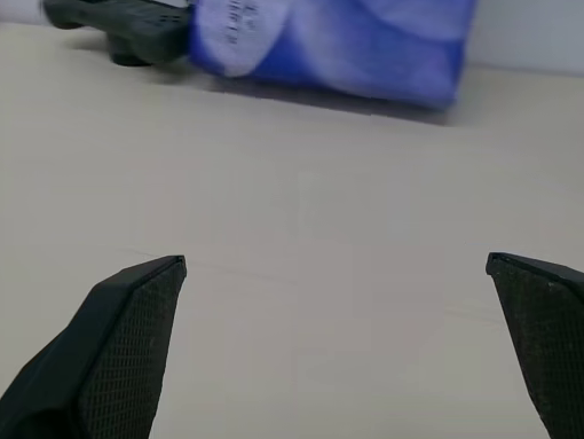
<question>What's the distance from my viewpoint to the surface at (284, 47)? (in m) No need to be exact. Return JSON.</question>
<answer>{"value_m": 0.38}</answer>
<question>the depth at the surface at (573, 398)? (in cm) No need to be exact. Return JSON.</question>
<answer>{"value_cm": 7}</answer>
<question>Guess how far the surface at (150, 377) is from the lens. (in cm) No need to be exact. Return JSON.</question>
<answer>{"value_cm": 8}</answer>
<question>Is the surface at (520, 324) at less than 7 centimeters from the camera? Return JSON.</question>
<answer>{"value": false}</answer>
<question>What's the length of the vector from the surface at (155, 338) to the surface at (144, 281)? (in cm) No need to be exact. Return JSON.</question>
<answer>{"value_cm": 1}</answer>
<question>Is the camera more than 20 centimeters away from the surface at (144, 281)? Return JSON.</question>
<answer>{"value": false}</answer>
